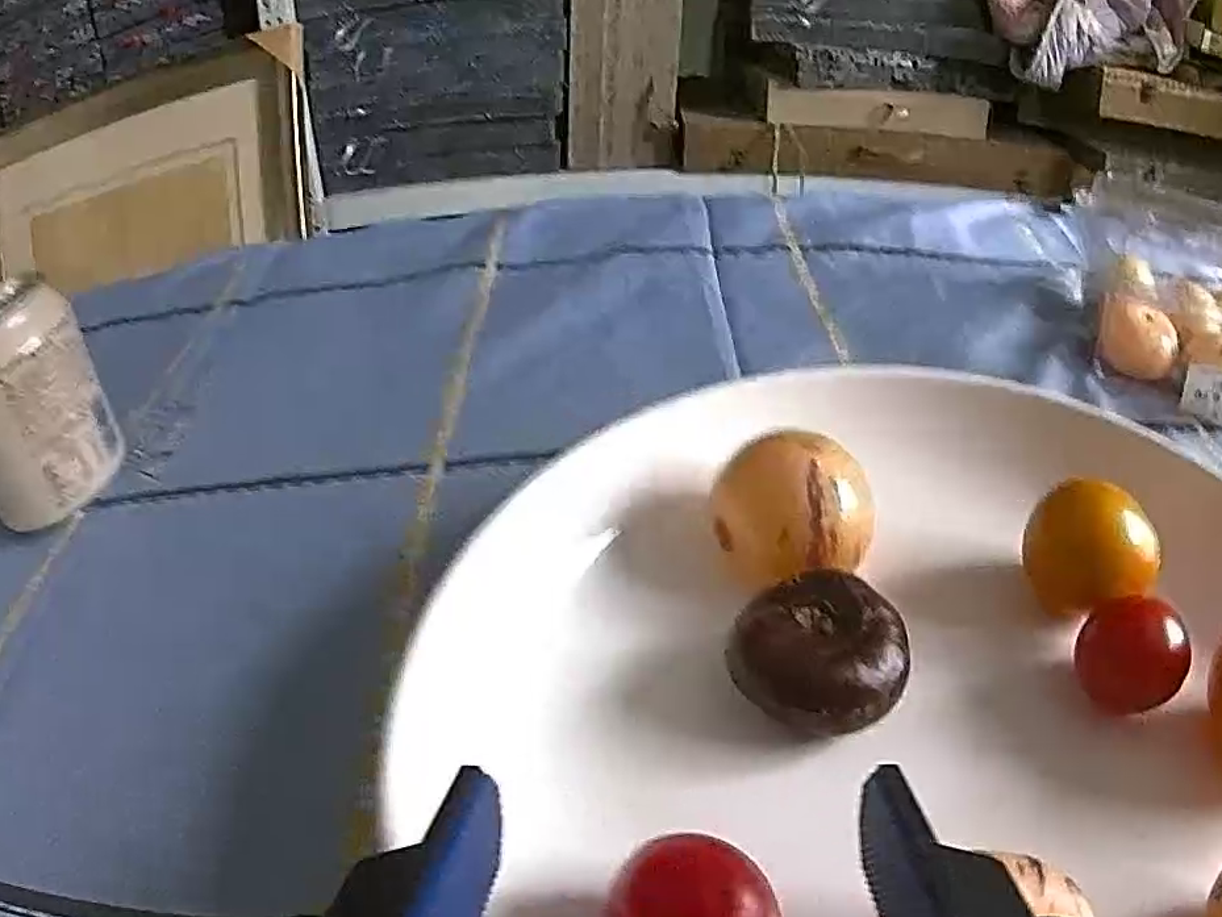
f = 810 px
Q: If the dark chestnut had to be moved to sit on the centre marker, should it go left or right?
A: left
Q: Turn this picture through a full turn: is the dark chestnut then on the left or right of it?
A: right
